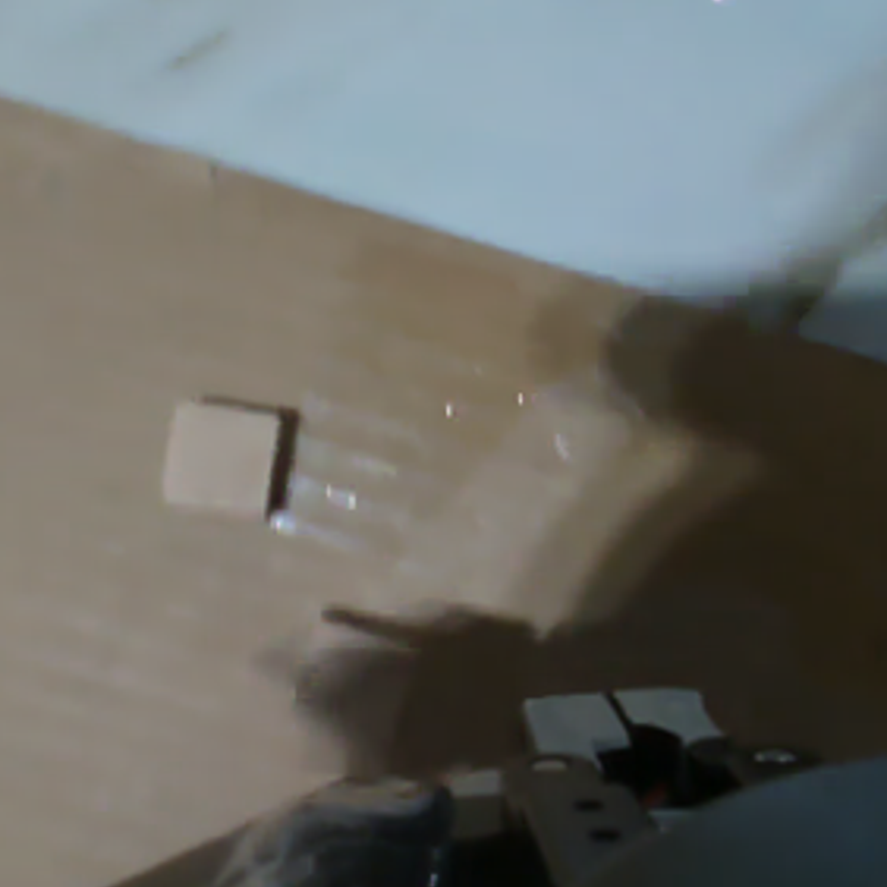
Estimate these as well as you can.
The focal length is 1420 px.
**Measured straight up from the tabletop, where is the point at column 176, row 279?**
Approx. 0 millimetres.

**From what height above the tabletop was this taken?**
Approx. 289 millimetres.

